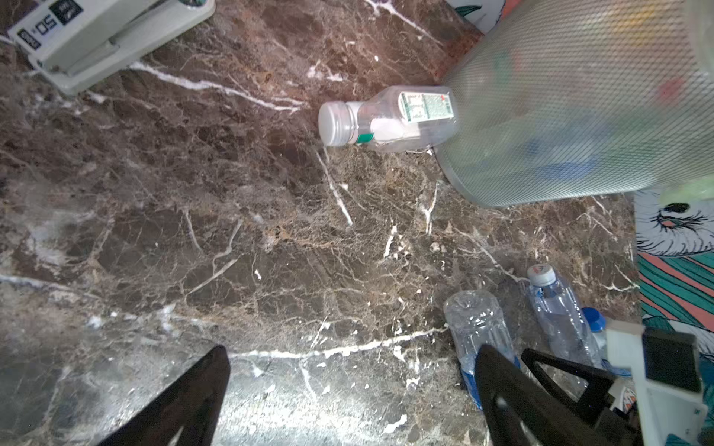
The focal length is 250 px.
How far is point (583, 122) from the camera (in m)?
0.215
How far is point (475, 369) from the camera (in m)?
0.097
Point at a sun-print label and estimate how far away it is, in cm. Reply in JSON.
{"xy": [422, 107], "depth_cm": 27.1}
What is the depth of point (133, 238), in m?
0.199
